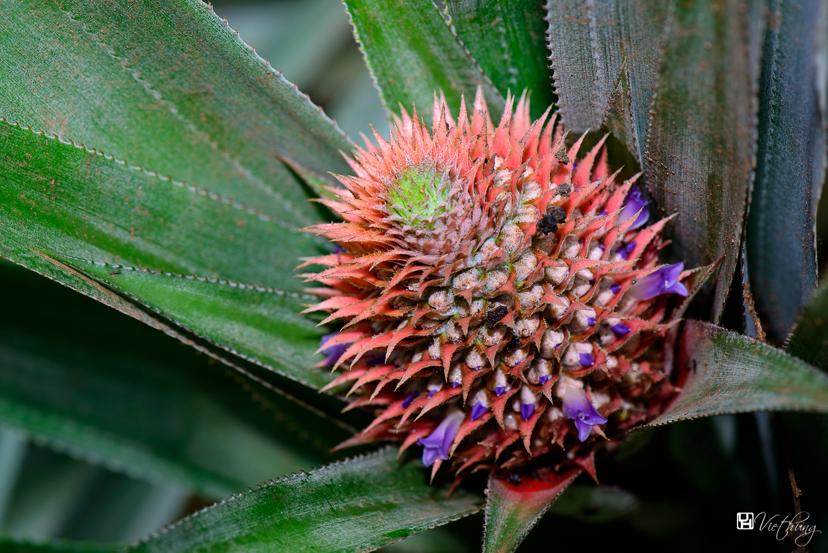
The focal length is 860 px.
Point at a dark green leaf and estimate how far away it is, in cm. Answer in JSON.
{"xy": [227, 316], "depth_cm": 20.2}
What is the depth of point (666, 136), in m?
0.178
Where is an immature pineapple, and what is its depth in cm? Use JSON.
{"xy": [494, 292], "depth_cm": 18.2}
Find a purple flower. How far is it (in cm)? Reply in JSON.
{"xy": [660, 283], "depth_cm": 19.1}
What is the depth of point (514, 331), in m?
0.184
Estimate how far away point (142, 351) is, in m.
0.253
